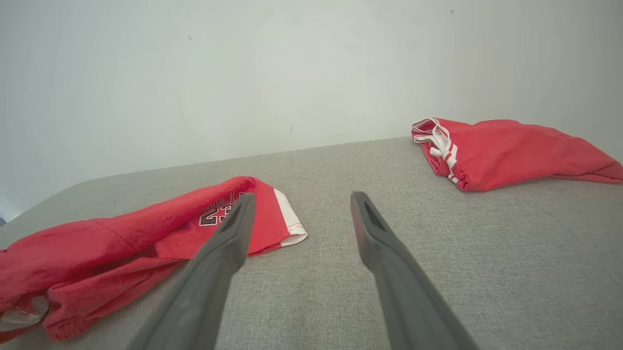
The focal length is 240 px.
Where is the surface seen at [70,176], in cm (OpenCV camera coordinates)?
(-79.4, -5.4, 74.8)

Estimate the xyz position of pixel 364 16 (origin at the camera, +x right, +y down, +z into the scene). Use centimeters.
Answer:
(10.8, -37.2, 49.8)

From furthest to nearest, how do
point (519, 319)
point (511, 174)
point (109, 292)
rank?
point (511, 174), point (109, 292), point (519, 319)

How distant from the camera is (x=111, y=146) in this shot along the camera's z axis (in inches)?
26.97

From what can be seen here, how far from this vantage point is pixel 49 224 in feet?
1.19

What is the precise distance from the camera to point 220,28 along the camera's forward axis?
526 millimetres

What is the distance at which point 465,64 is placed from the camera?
1.732 feet

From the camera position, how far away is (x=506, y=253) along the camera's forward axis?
0.20 meters

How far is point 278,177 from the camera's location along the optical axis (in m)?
0.37

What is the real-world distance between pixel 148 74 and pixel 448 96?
73.5 cm

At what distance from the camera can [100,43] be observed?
1.816 ft

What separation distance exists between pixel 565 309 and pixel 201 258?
23.4 cm

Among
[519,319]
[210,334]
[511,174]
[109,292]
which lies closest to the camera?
[210,334]

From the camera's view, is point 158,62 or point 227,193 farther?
point 158,62

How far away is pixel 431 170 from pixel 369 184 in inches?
3.44

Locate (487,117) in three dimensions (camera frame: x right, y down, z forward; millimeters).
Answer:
(427, -184, 579)

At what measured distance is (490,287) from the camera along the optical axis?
180 mm

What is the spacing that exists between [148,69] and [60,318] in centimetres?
60.5

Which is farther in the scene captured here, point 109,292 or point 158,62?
point 158,62

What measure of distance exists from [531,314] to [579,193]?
0.18m

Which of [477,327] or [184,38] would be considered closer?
[477,327]

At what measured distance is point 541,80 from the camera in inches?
20.86

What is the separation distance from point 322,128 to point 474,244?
0.48 m
